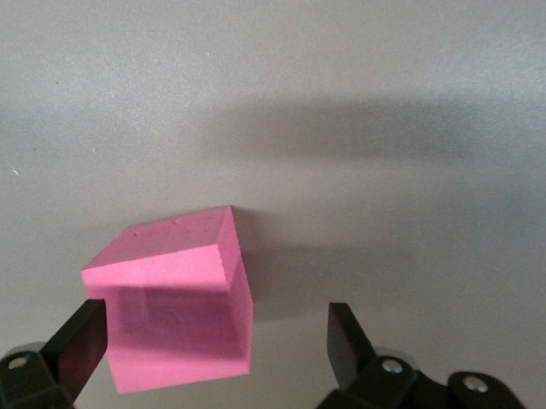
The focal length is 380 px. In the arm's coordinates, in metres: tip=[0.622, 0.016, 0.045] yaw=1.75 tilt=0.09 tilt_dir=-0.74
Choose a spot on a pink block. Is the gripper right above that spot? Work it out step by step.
Pink block: at (170, 278)
Where the gripper would land: (217, 322)
Offset right in the picture: about -0.017 m
Offset up in the picture: about 0.023 m
Picture right, in the arm's axes = (cos(yaw), sin(yaw)) = (cos(1.75), sin(1.75)) = (-0.178, 0.984)
Picture up, in the arm's axes = (-sin(yaw), cos(yaw)) = (-0.984, -0.178)
Move = offset right * picture right + offset up * picture up = -0.017 * (-0.178, 0.984) + 0.023 * (-0.984, -0.178) = (-0.020, -0.021) m
Goal = tip + move = (0.622, 0.016) + (-0.020, -0.021) = (0.602, -0.005) m
Distance to move = sqrt((-0.020)^2 + (-0.021)^2) = 0.029 m
Lined up (within 0.02 m)? 0.029 >= 0.02, so no
